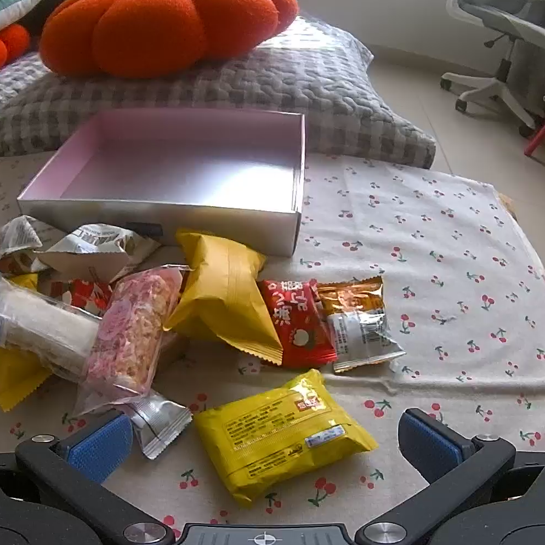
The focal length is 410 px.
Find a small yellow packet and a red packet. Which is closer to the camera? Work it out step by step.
Small yellow packet: pixel (284, 432), depth ≈ 21.4 cm
Red packet: pixel (297, 323), depth ≈ 26.3 cm
Comparison: 21.4 < 26.3
Closer to the camera: small yellow packet
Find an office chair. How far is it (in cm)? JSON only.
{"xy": [500, 18], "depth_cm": 109.9}
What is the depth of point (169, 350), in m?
0.25
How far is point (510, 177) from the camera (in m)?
1.13
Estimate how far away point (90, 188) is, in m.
0.39
